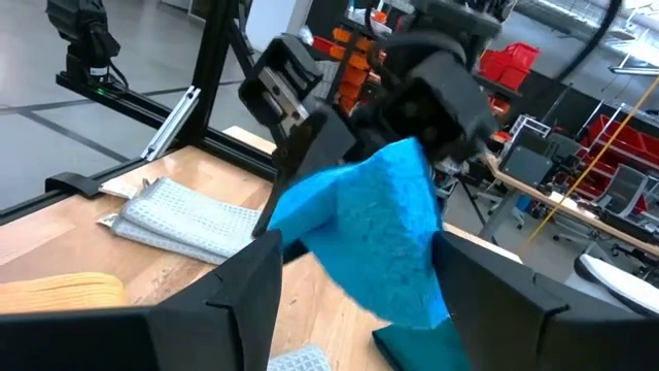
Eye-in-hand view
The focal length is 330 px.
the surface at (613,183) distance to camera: 351.1 centimetres.
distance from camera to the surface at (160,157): 54.0 centimetres.
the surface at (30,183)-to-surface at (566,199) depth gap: 55.0 centimetres.
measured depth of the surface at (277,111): 22.4 centimetres.
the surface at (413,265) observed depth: 10.4 centimetres.
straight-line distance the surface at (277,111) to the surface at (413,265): 15.5 centimetres.
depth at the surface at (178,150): 58.4 centimetres.
